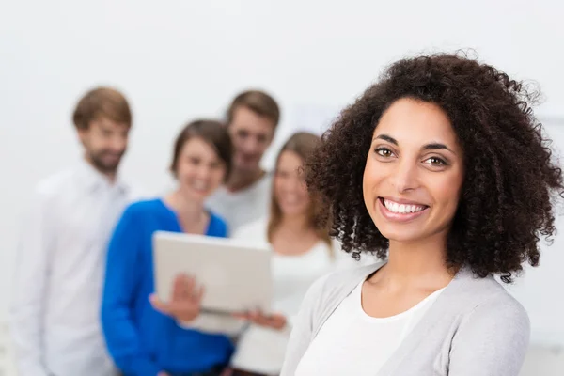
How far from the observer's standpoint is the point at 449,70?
50.7 inches

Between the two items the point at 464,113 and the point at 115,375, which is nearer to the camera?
the point at 464,113

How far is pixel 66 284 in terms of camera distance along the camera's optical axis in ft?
8.79

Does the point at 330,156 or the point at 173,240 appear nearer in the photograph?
the point at 330,156

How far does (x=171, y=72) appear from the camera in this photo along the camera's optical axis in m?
3.73

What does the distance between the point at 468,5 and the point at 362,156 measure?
1836 millimetres

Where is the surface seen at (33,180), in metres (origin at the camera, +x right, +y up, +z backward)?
(-1.18, 0.04, -3.80)

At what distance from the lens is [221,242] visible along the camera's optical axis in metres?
2.42

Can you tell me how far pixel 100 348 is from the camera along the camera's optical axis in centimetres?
273

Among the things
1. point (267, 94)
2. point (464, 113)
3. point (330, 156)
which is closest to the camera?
point (464, 113)

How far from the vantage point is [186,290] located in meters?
2.51

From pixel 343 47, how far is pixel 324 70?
129mm

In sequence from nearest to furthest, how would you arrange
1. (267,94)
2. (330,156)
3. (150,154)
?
1. (330,156)
2. (267,94)
3. (150,154)

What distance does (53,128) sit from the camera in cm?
379

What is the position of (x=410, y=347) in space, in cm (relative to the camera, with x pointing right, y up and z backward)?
(20, -24, -122)

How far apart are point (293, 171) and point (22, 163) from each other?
5.68 feet

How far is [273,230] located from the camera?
8.79 ft

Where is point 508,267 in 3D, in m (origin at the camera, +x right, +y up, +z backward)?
(0.37, -0.13, -1.32)

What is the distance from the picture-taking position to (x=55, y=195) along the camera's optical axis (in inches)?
106

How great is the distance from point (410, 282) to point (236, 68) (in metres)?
2.47

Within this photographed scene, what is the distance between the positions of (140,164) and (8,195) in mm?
651

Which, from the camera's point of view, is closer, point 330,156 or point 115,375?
point 330,156

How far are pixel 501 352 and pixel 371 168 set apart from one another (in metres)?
0.37
